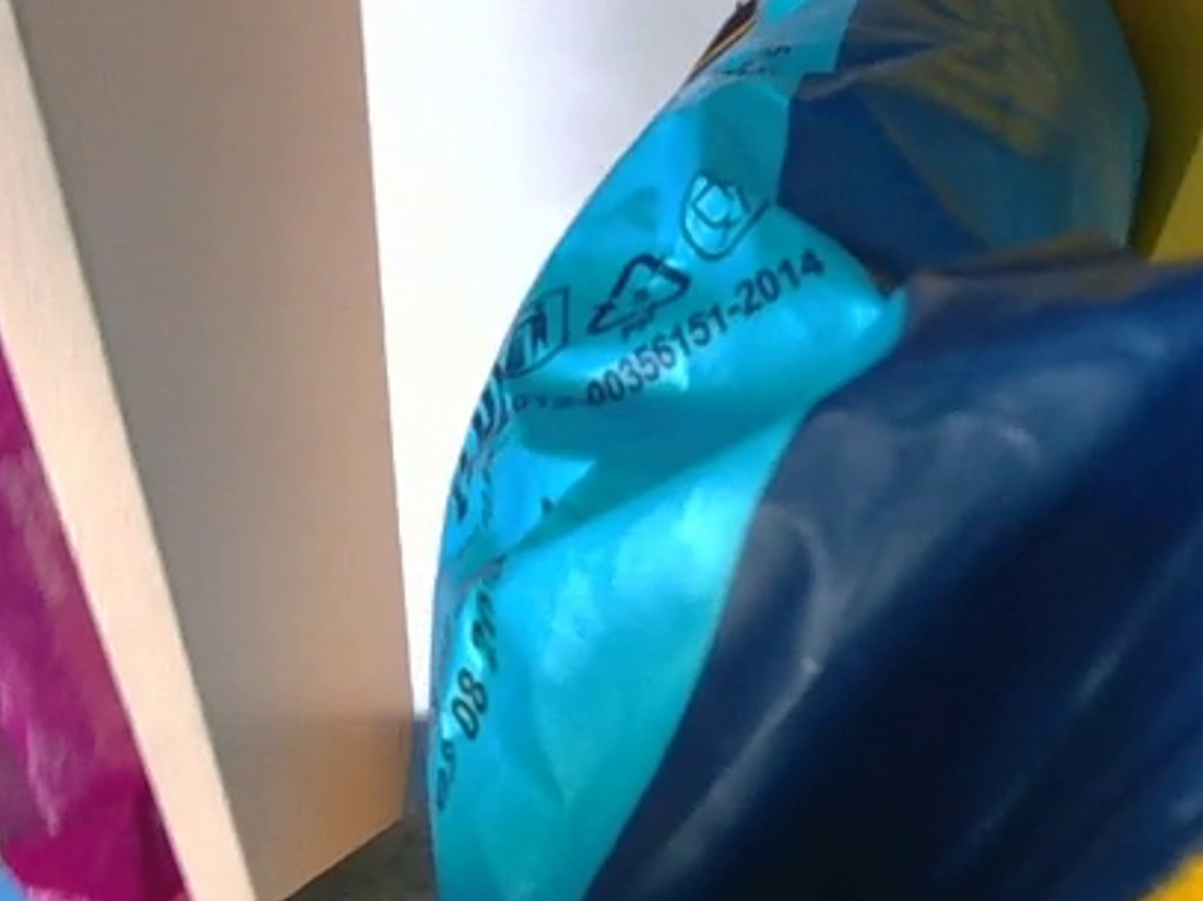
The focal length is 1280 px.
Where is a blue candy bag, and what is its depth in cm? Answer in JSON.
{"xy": [970, 527], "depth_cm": 6.1}
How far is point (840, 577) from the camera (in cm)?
6.2
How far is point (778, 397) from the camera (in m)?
0.068
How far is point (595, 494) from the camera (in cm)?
7.1
